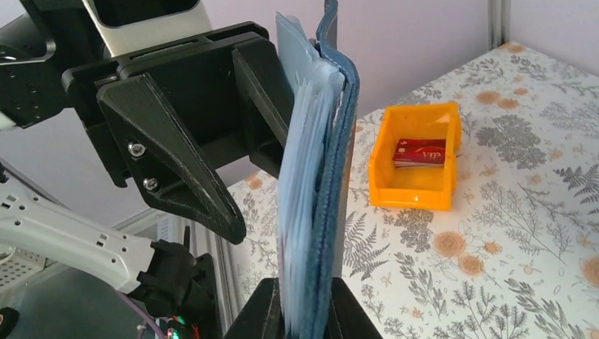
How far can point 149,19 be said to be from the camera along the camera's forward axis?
0.520 ft

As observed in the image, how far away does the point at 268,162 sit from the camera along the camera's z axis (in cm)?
17.7

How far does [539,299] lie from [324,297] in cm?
45.3

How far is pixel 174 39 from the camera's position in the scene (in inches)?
6.71

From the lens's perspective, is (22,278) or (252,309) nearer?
(252,309)

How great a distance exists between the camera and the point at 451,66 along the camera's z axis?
79.4 cm

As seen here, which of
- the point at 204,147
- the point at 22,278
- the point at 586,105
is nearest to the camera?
the point at 204,147

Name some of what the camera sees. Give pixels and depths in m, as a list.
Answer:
- red card (420,152): 0.602 m

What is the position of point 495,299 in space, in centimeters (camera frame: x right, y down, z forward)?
(24.0, 15.9, 42.3)

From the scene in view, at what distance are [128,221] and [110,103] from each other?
74.9 cm

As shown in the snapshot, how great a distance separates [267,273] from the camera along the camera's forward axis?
573 millimetres

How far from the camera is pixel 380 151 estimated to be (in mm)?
570

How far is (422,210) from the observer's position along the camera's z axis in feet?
1.790

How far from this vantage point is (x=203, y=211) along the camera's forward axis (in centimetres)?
14.0

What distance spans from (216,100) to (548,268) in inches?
17.91

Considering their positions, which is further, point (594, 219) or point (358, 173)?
point (358, 173)

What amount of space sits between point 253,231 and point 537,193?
0.459 m

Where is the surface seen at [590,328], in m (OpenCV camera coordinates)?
(0.313, 0.171, 0.371)
